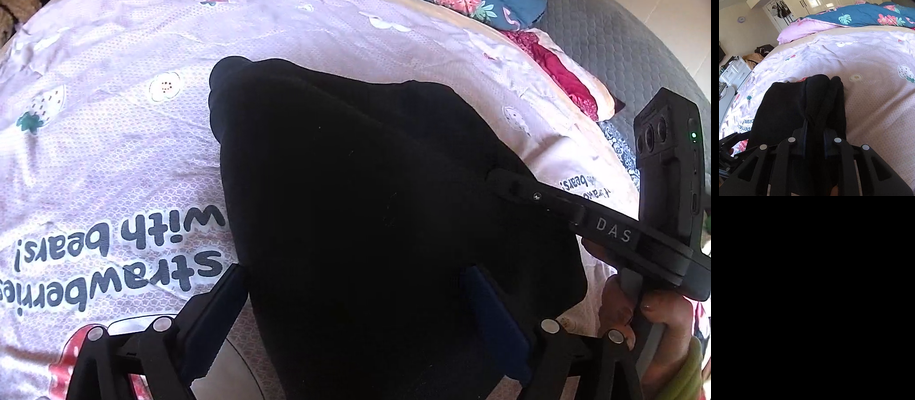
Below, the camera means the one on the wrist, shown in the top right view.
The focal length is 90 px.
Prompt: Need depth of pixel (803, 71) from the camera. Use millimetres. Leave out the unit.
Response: 314

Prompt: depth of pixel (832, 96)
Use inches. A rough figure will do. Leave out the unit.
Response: 5

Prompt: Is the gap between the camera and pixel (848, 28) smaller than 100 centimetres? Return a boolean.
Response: true

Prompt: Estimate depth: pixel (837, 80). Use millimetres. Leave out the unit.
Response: 159

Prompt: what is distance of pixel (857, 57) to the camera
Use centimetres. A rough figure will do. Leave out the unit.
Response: 25

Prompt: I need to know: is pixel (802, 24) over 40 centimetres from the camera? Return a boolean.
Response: true

